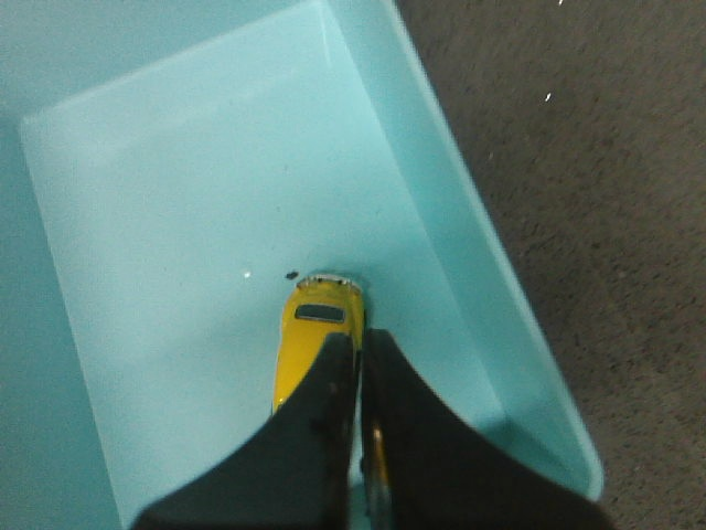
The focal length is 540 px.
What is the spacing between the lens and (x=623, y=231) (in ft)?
1.019

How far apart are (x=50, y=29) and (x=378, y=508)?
33.0 cm

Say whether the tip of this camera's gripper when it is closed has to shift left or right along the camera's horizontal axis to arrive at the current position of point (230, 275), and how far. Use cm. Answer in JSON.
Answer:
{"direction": "left", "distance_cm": 7.1}

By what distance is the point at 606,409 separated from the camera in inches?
11.49

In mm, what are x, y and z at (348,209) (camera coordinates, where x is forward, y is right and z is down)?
(319, -3, -20)

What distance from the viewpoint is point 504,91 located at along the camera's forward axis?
33.3cm

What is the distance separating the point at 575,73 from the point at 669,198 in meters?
0.092

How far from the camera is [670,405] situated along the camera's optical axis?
29.0 centimetres

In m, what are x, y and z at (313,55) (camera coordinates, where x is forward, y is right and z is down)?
(0.340, -0.025, -0.116)

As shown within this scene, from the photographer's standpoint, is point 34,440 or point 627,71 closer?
point 34,440

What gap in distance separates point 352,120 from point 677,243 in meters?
0.198

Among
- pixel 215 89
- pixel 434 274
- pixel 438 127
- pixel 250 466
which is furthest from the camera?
pixel 215 89

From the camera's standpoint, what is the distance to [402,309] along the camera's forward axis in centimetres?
30.5

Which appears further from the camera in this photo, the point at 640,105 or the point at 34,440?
the point at 640,105

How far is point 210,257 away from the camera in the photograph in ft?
1.044

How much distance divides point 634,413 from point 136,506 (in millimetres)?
269

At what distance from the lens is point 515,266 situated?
1.018 ft

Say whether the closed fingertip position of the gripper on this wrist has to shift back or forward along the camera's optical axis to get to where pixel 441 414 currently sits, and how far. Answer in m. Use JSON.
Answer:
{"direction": "back", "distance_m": 0.038}

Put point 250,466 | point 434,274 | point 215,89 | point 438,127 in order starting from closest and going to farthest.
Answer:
point 250,466, point 438,127, point 434,274, point 215,89

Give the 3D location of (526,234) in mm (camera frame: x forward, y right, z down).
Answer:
(314, 100, -5)

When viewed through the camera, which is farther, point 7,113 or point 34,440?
point 7,113

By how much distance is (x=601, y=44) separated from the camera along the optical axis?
1.098ft

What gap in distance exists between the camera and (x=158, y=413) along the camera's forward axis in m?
0.300

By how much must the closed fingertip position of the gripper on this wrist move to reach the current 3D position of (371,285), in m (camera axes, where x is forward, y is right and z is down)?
(0.192, 0.010, -0.009)

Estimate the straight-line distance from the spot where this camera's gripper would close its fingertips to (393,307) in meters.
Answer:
0.190

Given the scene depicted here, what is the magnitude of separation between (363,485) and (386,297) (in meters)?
0.098

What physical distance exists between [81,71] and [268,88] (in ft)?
0.390
